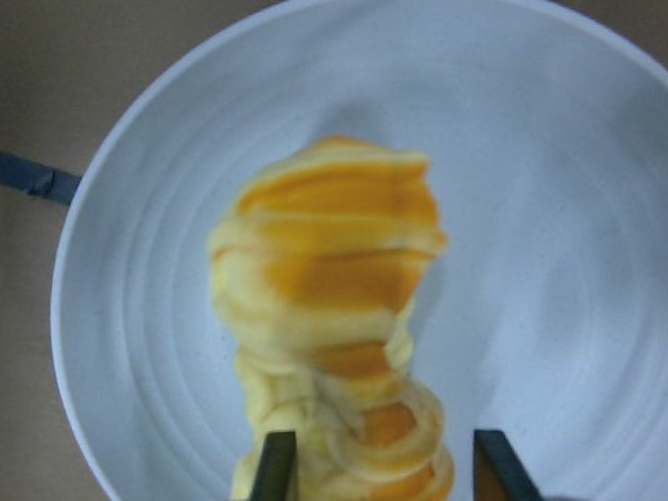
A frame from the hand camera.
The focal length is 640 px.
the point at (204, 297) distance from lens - 20.0 centimetres
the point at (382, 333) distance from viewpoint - 15.0 centimetres
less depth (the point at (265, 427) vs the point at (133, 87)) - the point at (265, 427)
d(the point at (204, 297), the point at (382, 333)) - 7.2 centimetres
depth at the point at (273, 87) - 17.5 centimetres
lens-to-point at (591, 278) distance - 19.4 centimetres
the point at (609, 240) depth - 19.0 centimetres
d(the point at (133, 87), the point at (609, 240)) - 14.8 centimetres
